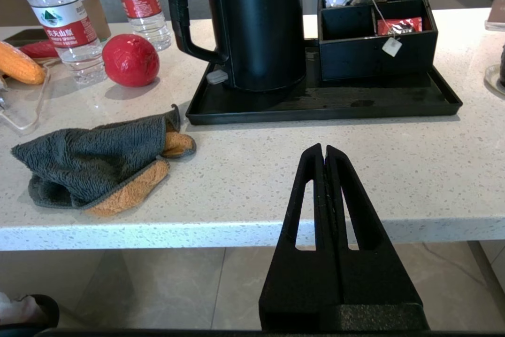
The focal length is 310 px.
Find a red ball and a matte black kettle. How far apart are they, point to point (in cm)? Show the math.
Red ball: pixel (131, 58), depth ≈ 44.4 cm
Matte black kettle: pixel (258, 54), depth ≈ 41.1 cm
Gap in the image plane ≈ 19.1 cm
Depth gap = 44.4 − 41.1 = 3.3 cm
Straight-line distance = √(gap in the image plane² + depth gap²) = √(19.1² + 3.3²) = 19.4 cm
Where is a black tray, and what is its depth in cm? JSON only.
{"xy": [412, 94], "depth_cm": 42.0}
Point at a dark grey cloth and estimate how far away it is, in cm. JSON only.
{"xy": [83, 162], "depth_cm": 30.5}
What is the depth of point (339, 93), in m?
0.435
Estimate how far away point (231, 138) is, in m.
0.386
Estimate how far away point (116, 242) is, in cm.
31.1
